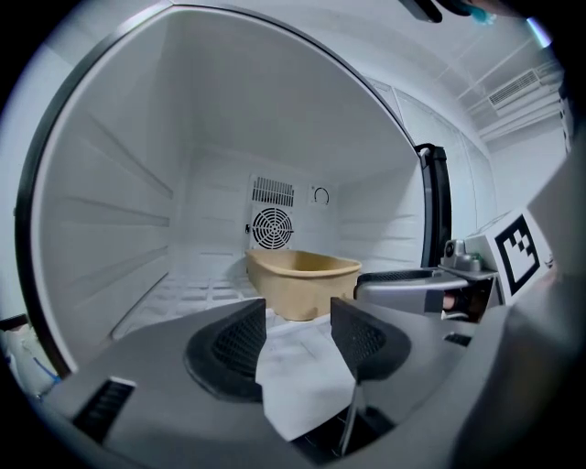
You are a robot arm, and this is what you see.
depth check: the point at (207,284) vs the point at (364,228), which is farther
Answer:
the point at (364,228)
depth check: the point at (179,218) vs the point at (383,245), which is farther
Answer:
the point at (383,245)
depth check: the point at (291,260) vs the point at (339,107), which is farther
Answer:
the point at (291,260)
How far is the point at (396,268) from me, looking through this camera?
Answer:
21.8 cm
